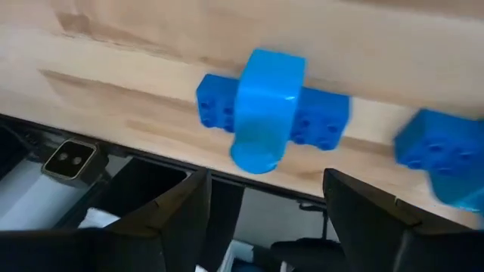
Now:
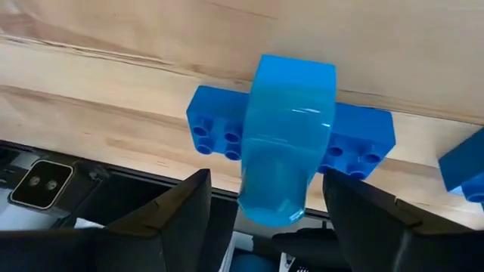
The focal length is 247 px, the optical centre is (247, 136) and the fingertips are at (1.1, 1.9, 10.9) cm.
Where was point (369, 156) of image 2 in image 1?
[330, 127]
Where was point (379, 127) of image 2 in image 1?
[339, 106]
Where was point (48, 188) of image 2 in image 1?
[74, 163]
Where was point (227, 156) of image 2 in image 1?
[225, 129]
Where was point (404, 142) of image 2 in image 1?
[363, 123]
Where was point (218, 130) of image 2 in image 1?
[219, 108]
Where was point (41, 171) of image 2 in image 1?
[68, 149]
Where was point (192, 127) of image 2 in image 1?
[200, 103]
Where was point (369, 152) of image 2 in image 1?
[330, 124]
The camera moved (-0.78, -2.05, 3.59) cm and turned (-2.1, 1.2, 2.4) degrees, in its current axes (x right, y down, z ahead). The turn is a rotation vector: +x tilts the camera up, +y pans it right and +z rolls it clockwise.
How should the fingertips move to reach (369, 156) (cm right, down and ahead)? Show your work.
Match in image 1: (330, 127)
Lens distortion: small
Without the rotation = (330, 127) rotated by (2.1, -1.2, -2.4) degrees = (324, 115)
Disparity in x = 324 - 369 = -45 px
Pixels from centre = 324 - 247 = 77 px
Depth = (focal length * move right - pixels from centre * move ahead) / disparity = (247 * (-0.78) - 77 * 3.59) / (-45) = (-192.66 - 276.43) / (-45) = -469.09 / (-45) = 10.4 cm
Right of the camera = (x - centre x) * depth / focal length = (369 - 247) * 10.4 / 247 = 5.1 cm
Down from the camera = (y - centre y) * depth / focal length = (156 - 136) * 10.4 / 247 = 0.8 cm
From the fingertips = (right, down, depth) - fingertips = (5.1, 0.8, 10.4) - (1.1, 1.9, 10.9) = (4.0, -1.1, -0.5) cm
If I closed now, would that point be between the fingertips? maybe
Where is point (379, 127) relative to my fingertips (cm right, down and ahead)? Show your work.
Match in image 1: (339, 106)
Lens distortion: small
Without the rotation = (339, 106) rotated by (2.1, -1.2, -2.4) degrees = (332, 93)
Disparity in x = 332 - 379 = -47 px
Pixels from centre = 332 - 247 = 85 px
Depth = (focal length * move right - pixels from centre * move ahead) / disparity = (247 * (-0.78) - 85 * 3.59) / (-47) = (-192.66 - 305.15) / (-47) = -497.81 / (-47) = 10.6 cm
Right of the camera = (x - centre x) * depth / focal length = (379 - 247) * 10.6 / 247 = 5.7 cm
Down from the camera = (y - centre y) * depth / focal length = (127 - 136) * 10.6 / 247 = -0.4 cm
From the fingertips = (right, down, depth) - fingertips = (5.7, -0.4, 10.6) - (1.1, 1.9, 10.9) = (4.6, -2.3, -0.3) cm
If I closed now, would that point be between the fingertips? no
